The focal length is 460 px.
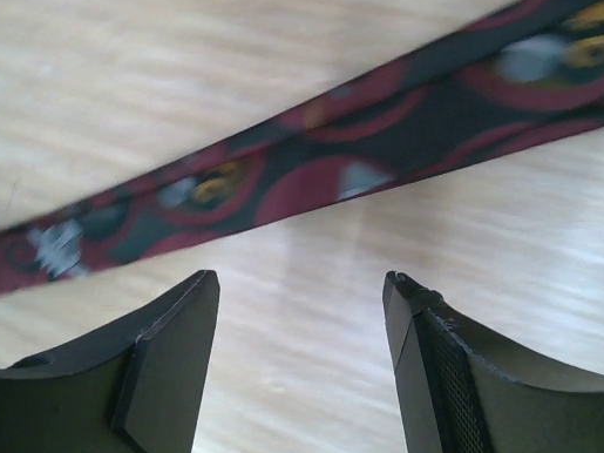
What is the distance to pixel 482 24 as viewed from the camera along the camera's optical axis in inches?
6.94

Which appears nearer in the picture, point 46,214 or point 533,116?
point 533,116

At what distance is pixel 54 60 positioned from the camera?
0.787 ft

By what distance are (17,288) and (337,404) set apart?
0.604 feet

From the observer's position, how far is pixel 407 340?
0.404 feet

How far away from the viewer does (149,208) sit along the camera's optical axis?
0.226 m

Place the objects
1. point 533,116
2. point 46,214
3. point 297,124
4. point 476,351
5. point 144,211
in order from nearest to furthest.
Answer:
1. point 476,351
2. point 533,116
3. point 297,124
4. point 144,211
5. point 46,214

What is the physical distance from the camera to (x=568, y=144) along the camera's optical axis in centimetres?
17.5

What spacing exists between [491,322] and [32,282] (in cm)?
23.6

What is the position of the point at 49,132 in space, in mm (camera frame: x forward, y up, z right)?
(249, 51, -136)

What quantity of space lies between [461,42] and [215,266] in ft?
0.493

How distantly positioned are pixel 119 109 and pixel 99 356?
184 mm

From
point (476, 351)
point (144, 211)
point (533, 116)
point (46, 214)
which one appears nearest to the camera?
point (476, 351)

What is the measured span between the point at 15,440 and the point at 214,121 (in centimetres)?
18.2

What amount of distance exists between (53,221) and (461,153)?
0.214 metres

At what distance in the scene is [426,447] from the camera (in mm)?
103

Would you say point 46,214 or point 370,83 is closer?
point 370,83

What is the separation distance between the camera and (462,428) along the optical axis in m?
0.080

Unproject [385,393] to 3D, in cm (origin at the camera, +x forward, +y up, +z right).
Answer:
(21.5, -7.9, 3.9)

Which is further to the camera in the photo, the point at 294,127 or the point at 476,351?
the point at 294,127

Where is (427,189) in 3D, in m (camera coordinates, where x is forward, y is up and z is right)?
(0.194, 0.016, 0.053)

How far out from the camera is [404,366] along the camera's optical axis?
0.418 ft

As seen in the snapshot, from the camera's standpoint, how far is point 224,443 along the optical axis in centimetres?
24.9
